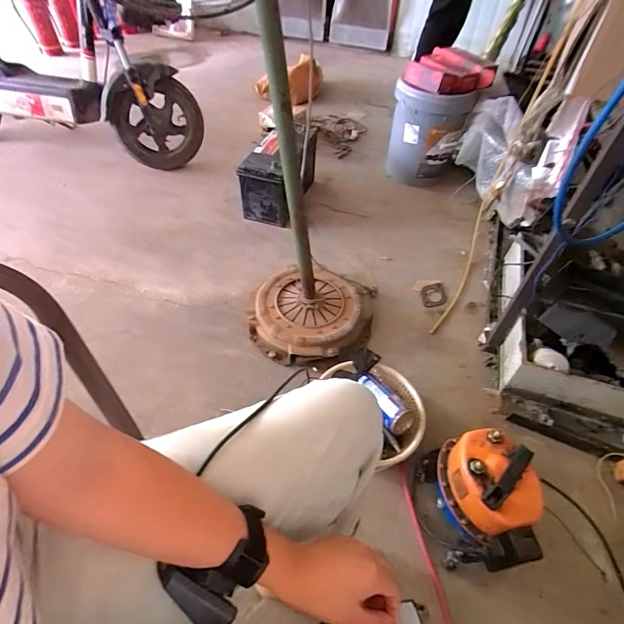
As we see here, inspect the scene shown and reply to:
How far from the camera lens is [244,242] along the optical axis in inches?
53.30

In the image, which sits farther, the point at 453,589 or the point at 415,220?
the point at 415,220

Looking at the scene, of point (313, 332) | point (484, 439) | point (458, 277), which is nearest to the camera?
point (484, 439)

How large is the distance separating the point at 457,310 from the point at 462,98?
840mm

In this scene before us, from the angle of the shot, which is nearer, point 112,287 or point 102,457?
point 102,457

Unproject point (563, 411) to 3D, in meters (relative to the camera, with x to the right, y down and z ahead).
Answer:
(0.616, 0.245, 0.937)

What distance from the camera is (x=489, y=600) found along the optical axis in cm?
71.3

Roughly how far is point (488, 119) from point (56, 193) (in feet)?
5.512

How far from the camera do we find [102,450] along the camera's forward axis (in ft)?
0.941

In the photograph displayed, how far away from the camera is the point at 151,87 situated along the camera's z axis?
1551 mm

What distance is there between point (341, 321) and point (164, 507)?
30.77 inches

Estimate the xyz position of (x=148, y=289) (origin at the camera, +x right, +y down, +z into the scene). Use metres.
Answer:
(-0.502, -0.070, 1.178)

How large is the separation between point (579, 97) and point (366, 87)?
1603 mm

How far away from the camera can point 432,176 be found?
1.657 metres

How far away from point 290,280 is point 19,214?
1.126m

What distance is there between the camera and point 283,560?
1.193 ft

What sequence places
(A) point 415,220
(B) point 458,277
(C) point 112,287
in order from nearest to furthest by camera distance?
1. (C) point 112,287
2. (B) point 458,277
3. (A) point 415,220

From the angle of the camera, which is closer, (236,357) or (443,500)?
(443,500)

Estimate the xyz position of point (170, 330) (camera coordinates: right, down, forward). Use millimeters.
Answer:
(-402, 53, 1091)

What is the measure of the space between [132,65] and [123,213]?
0.585 m

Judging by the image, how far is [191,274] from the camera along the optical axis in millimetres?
1256

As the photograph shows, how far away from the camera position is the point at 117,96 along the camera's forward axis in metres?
1.521

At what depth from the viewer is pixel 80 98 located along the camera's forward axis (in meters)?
1.580
